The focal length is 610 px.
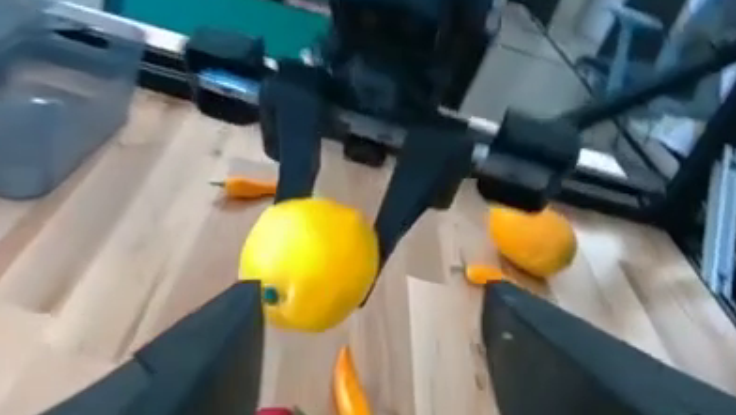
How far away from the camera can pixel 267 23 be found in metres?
1.483

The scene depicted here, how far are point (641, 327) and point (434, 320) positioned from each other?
193mm

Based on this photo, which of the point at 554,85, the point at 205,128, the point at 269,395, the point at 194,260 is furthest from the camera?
the point at 554,85

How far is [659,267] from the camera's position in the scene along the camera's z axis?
0.621 m

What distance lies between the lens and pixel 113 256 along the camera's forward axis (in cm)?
40.2

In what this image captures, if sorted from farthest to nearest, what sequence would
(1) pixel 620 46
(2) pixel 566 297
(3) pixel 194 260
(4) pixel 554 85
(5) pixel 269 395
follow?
(4) pixel 554 85, (1) pixel 620 46, (2) pixel 566 297, (3) pixel 194 260, (5) pixel 269 395

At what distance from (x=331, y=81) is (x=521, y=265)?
312 mm

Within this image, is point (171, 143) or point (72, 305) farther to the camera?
point (171, 143)

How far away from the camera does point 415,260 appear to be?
507 mm

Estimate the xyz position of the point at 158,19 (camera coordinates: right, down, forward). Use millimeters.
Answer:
(-538, -482, 1522)

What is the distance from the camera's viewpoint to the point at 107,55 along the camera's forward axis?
55.9 cm

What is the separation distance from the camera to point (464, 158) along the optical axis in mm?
263

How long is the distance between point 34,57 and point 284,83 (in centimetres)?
44.0

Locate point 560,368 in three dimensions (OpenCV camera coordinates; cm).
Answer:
(2.4, 2.1, 8.0)

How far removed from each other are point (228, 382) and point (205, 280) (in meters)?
0.347

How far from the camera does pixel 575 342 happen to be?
82 mm

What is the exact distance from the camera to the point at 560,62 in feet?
13.576

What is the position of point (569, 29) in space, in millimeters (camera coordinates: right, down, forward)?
(1364, -1212, 4222)

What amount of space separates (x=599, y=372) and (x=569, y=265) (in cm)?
52.5

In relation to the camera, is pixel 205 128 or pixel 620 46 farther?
pixel 620 46

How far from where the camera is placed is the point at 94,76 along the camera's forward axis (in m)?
0.573

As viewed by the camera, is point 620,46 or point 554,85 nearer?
point 620,46

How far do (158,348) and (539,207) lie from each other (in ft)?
0.797
